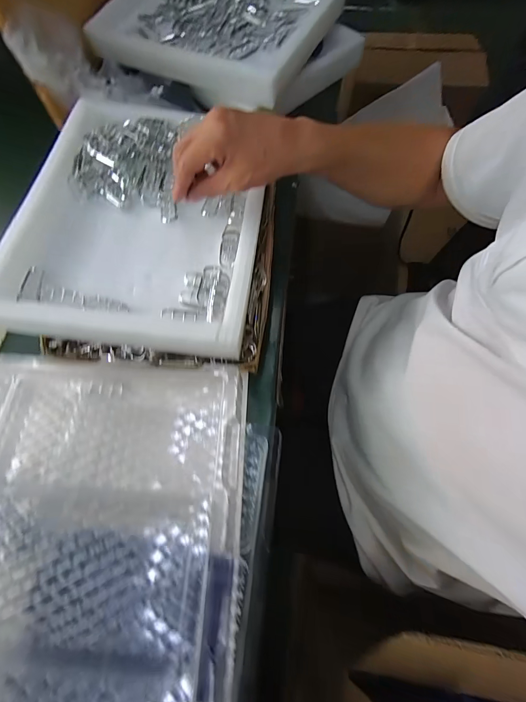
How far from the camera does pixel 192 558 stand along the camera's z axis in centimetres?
26.6

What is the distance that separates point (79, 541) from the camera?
0.873 feet

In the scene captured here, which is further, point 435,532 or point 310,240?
point 310,240

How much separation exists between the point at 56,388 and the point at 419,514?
0.388 m

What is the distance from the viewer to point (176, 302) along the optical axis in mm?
348

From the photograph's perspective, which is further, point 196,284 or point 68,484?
point 196,284

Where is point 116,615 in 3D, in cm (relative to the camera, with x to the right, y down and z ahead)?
(-11.1, 19.7, 24.8)

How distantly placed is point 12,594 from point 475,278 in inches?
18.02

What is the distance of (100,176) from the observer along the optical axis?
39.6cm

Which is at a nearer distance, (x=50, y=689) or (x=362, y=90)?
(x=50, y=689)

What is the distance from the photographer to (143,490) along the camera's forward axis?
279 millimetres

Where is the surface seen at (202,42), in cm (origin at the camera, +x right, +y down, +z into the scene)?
(-9.7, -49.1, 46.9)

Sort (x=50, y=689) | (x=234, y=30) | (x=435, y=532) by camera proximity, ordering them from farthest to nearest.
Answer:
(x=234, y=30) → (x=435, y=532) → (x=50, y=689)

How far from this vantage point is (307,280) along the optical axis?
36.08 inches

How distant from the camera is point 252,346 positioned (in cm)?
37.8

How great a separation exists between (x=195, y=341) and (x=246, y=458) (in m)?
0.140

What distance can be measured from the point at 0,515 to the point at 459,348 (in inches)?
16.66

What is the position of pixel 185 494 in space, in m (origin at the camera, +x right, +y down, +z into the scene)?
(-0.067, 0.121, 0.277)

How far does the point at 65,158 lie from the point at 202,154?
0.254m

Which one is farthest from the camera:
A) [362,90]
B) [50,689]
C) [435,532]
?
[362,90]

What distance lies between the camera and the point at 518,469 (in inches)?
10.04

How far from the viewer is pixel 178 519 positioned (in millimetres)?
275

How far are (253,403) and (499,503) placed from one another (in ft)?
0.747
